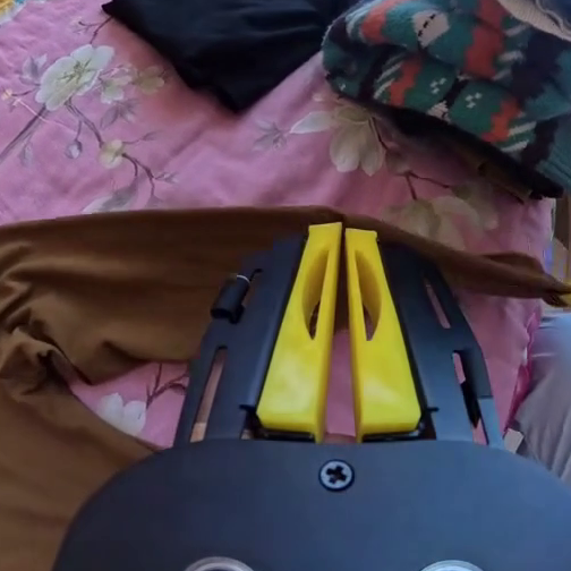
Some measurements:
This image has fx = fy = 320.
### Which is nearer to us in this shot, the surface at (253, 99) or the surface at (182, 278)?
the surface at (182, 278)

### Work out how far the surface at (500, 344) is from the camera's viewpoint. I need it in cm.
roughly 28.0 cm

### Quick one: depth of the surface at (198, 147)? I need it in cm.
roughly 28.2 cm

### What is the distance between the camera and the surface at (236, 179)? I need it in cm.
roughly 27.9 cm

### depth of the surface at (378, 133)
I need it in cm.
roughly 30.4 cm

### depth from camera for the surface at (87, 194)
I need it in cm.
roughly 25.9 cm

